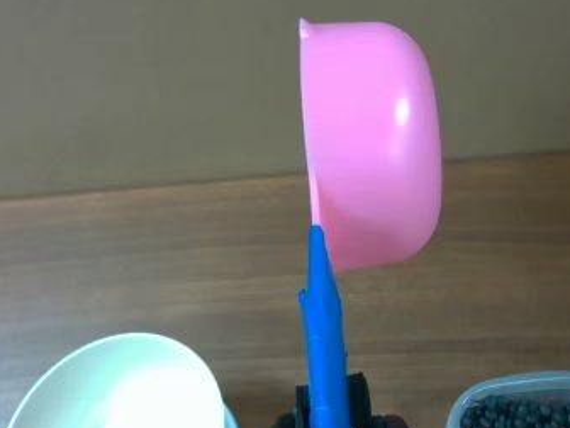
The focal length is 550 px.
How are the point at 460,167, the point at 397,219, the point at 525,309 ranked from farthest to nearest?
the point at 460,167, the point at 525,309, the point at 397,219

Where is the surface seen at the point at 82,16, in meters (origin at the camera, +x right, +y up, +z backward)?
(-0.176, 0.173, -0.512)

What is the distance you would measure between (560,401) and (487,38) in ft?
1.092

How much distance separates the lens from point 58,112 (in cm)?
60.9

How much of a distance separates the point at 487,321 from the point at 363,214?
1.483 ft

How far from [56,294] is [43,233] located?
93 mm

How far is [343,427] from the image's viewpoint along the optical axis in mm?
78

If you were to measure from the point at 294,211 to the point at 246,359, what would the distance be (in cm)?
18.2

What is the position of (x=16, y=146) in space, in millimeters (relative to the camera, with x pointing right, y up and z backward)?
(-298, 74, -652)

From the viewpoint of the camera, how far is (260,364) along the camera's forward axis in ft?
1.745

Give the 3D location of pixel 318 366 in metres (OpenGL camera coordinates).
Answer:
(0.005, -0.023, -0.083)

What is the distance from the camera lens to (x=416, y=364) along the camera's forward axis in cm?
50.3

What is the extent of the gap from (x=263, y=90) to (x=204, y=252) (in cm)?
18.8

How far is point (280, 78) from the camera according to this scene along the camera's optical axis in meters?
0.560

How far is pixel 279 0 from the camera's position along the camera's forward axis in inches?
19.32

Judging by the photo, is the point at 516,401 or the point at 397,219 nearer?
the point at 397,219

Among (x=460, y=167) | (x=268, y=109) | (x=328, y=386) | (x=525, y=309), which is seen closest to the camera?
(x=328, y=386)

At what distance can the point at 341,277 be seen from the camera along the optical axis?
0.573 m

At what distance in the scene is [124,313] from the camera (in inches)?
23.38

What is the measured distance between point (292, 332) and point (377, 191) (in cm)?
45.0

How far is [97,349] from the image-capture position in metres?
0.458

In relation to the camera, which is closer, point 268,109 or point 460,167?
point 268,109

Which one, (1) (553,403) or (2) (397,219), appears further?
(1) (553,403)
